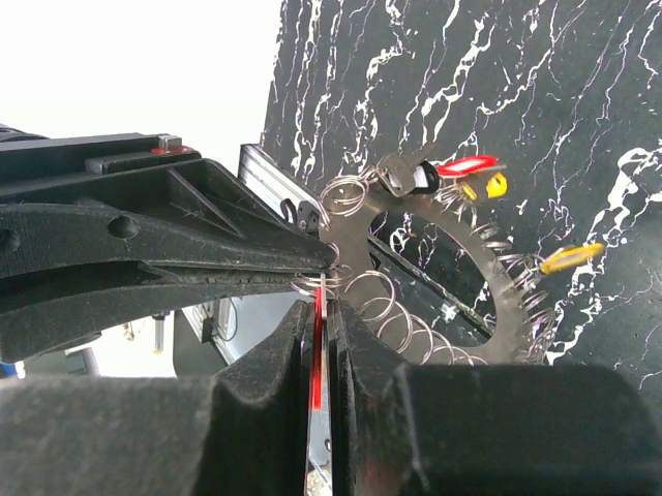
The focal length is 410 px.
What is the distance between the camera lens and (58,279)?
0.143 m

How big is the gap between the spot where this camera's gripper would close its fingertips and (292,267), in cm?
1.8

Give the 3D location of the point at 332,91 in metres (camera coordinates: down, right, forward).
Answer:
(-0.234, 0.001, 0.591)

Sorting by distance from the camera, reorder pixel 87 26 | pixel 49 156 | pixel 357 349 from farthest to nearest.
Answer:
1. pixel 87 26
2. pixel 49 156
3. pixel 357 349

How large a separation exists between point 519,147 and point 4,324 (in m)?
0.408

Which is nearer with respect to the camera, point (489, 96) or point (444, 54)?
point (489, 96)

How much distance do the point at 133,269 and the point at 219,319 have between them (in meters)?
0.972

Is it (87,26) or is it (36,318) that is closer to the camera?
(36,318)

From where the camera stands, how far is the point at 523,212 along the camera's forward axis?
398 millimetres

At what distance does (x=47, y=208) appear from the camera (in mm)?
124

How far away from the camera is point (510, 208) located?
40.8 cm

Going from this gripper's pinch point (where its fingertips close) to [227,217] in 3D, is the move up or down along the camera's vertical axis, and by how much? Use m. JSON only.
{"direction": "up", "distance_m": 0.031}

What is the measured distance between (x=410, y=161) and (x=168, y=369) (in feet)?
4.983

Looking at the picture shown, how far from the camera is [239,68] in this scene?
71.3 centimetres

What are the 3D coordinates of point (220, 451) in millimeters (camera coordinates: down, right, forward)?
(18, -10, 36)

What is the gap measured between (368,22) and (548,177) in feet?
1.005

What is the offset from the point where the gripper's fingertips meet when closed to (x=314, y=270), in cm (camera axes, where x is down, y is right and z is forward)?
(-0.9, 0.1, 1.8)

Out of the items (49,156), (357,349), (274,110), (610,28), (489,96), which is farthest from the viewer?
(274,110)

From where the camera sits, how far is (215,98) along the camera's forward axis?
725 mm

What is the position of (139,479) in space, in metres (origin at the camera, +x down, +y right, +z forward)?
(0.016, -0.014, 0.028)

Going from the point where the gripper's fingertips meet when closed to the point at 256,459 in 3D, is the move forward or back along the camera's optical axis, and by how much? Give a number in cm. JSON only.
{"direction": "back", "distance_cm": 9.8}

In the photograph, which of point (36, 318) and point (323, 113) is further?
point (323, 113)

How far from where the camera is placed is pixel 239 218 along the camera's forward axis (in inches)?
6.94

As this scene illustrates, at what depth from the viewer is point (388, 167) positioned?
0.202 m

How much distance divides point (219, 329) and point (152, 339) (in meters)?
0.556

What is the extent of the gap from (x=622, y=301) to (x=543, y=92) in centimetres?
19.6

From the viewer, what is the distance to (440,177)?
194 mm
